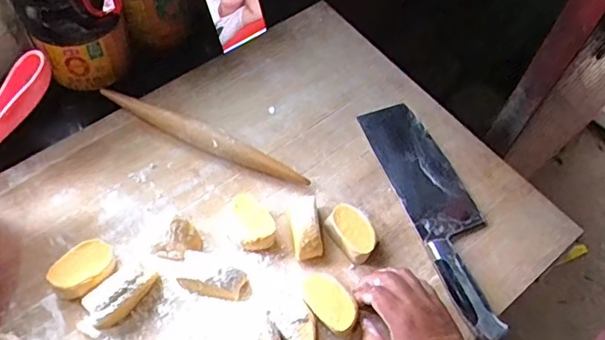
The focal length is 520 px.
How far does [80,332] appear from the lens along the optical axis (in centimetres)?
48.0

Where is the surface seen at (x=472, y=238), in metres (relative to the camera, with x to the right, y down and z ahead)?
(0.179, 0.072, 0.545)

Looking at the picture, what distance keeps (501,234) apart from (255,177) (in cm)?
27.0

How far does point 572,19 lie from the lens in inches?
20.30

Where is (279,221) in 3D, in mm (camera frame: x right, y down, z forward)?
(-24, 54, 546)

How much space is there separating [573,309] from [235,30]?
3.797 ft

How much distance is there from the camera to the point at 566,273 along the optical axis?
1.321 m

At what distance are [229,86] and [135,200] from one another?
0.581ft

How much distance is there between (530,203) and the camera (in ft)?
1.849

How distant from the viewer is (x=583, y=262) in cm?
134.8

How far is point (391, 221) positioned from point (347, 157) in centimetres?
8.9

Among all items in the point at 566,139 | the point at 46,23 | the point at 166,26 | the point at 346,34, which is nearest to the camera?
the point at 46,23

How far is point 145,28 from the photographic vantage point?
587 mm

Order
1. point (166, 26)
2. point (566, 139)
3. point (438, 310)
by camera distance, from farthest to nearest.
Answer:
point (566, 139) → point (166, 26) → point (438, 310)

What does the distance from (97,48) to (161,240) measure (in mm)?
220

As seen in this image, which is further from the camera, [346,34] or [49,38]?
[346,34]

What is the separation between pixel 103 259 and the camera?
48.2 cm

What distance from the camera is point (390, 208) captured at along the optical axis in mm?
556

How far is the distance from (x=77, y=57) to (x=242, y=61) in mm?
191

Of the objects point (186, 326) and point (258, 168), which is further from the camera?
point (258, 168)

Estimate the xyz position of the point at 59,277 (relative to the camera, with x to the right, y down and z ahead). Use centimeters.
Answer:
(-22.1, 9.8, 47.4)

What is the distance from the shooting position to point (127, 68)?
0.607 metres
